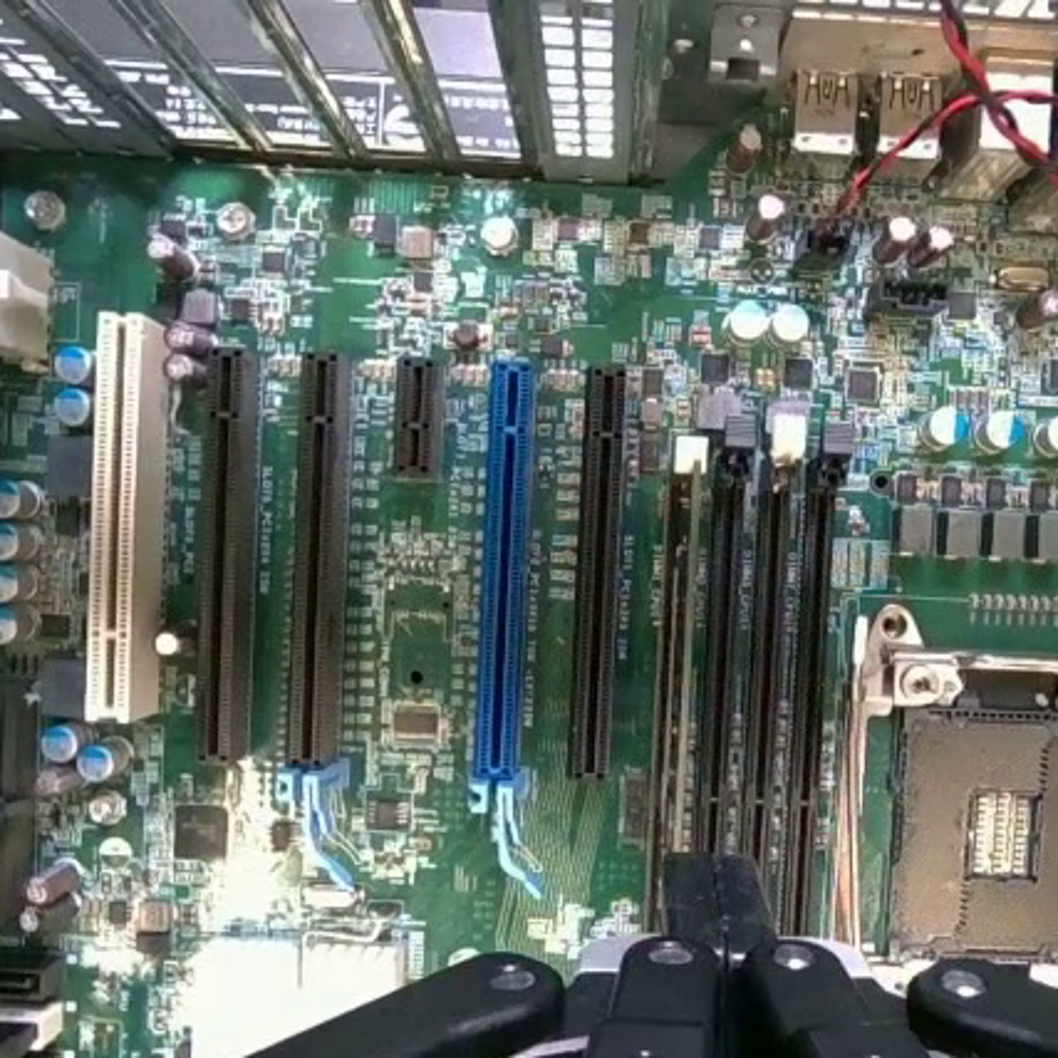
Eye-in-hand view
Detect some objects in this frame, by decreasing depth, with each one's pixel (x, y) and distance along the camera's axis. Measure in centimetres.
1. blue PCIe slot: [496, 781], 21.1 cm
2. silver cylindrical capacitor: [63, 878], 21.1 cm
3. black RAM slot: [419, 412], 21.0 cm
4. black PCIe slot: [325, 380], 20.8 cm
5. silver cylindrical capacitor: [105, 759], 20.8 cm
6. silver cylindrical capacitor: [932, 244], 20.6 cm
7. black PCIe slot: [605, 390], 20.6 cm
8. silver cylindrical capacitor: [898, 236], 20.6 cm
9. black PCIe slot: [231, 439], 20.6 cm
10. black PCIe slot: [734, 462], 20.5 cm
11. silver cylindrical capacitor: [174, 261], 20.5 cm
12. silver cylindrical capacitor: [769, 211], 20.4 cm
13. white PCI slot: [127, 536], 20.0 cm

